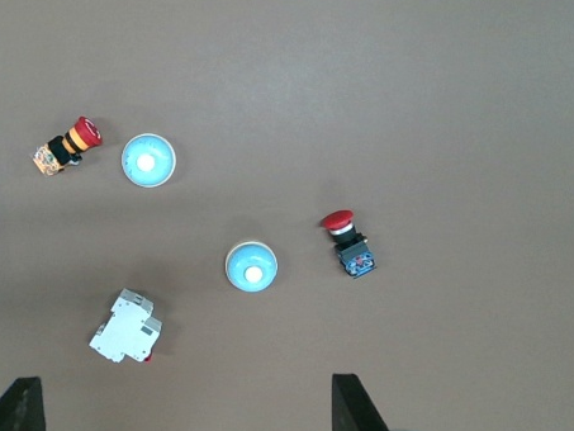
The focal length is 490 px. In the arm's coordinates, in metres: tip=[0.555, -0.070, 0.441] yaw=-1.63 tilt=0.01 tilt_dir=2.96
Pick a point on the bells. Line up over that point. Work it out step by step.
Bells: pixel (148, 161)
Spot straight below the gripper: (208, 208)
Gap right in the image ≈ -0.066 m
Gap up in the image ≈ 0.060 m
Image right, in the arm's axes = (cos(yaw), sin(yaw)) = (cos(-1.63), sin(-1.63)) = (-0.059, -0.998)
Image up, in the arm's axes = (-sin(yaw), cos(yaw)) = (0.998, -0.059)
Move = gap right · image right + gap up · image up = -0.066 · (-0.059, -0.998) + 0.060 · (0.998, -0.059) = (0.064, 0.062) m
Goal = tip + move = (0.555, -0.070) + (0.064, 0.062) = (0.619, -0.008) m
Distance to move = √(0.064² + 0.062²) = 0.089 m
Lined up already (within 0.02 m)? 0.089 ≥ 0.02, so no
